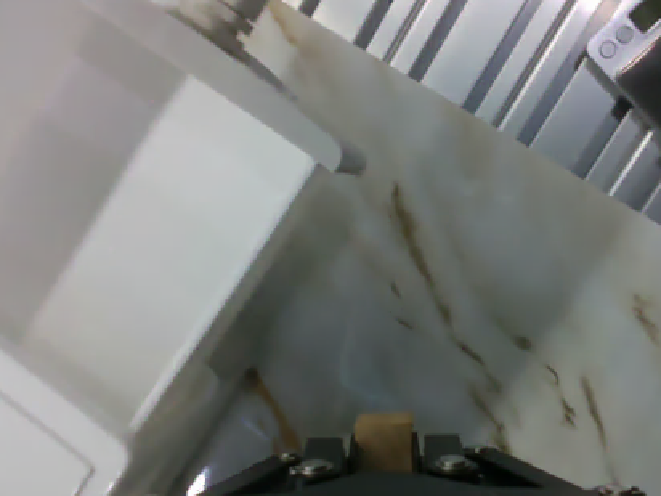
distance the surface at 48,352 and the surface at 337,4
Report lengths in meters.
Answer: They're about 0.263 meters apart.
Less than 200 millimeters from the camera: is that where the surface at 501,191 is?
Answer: no
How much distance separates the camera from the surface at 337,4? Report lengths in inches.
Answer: Approximately 18.0 inches.
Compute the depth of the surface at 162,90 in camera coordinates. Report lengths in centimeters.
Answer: About 37.0 centimeters.
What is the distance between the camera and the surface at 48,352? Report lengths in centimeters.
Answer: 39.0 centimeters.
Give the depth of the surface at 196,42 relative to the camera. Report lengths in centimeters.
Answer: Maybe 28.5 centimeters.
